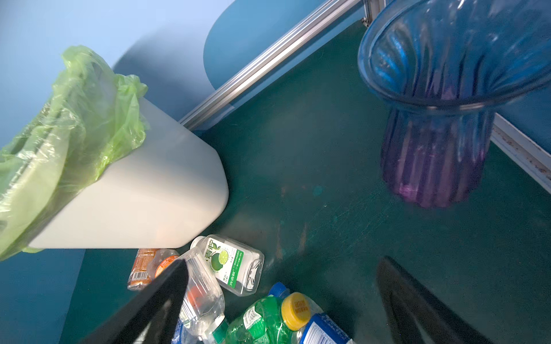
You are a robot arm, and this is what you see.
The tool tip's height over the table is twenty-three centimetres.
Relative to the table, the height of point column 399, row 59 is nineteen centimetres.
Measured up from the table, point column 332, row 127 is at zero centimetres.
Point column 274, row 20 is eleven centimetres above the table.
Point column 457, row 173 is ten centimetres above the table.
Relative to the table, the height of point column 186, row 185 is twelve centimetres.
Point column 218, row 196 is four centimetres above the table.
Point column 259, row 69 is eight centimetres above the table.
